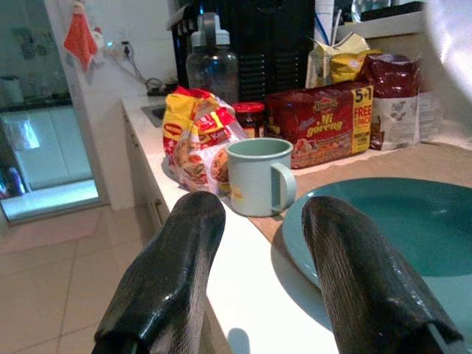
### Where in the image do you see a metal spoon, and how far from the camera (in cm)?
Metal spoon not found.

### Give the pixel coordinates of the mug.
(258, 178)

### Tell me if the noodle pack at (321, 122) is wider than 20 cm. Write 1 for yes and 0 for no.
0

